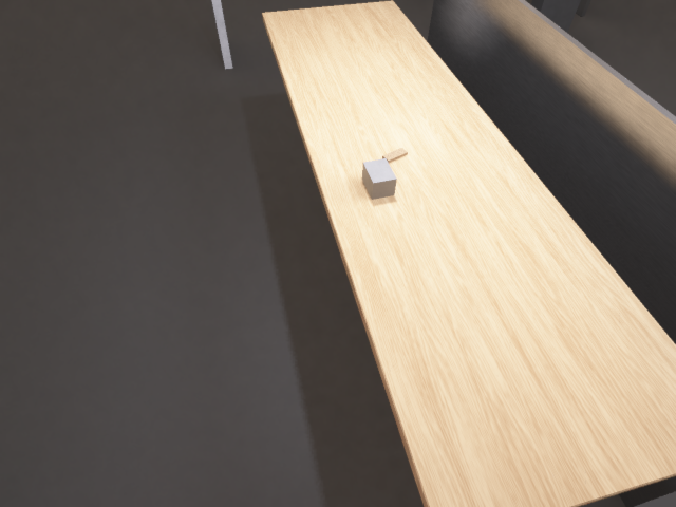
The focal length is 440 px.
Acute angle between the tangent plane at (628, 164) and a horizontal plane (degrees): 90
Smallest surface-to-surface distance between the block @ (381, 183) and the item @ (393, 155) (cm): 4.6
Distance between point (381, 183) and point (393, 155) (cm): 15.8
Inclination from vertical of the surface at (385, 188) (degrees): 0
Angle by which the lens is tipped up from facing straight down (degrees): 40
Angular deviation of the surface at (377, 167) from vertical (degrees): 90
